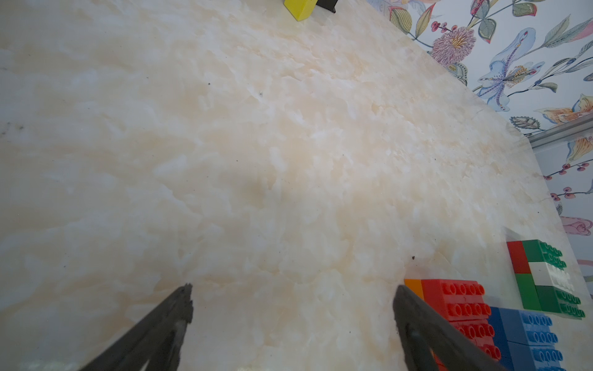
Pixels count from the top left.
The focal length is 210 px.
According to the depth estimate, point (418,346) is 8 cm from the camera.
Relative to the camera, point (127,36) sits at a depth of 17 cm.
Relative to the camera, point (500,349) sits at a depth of 23 cm.
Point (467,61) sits 51 cm from the camera.
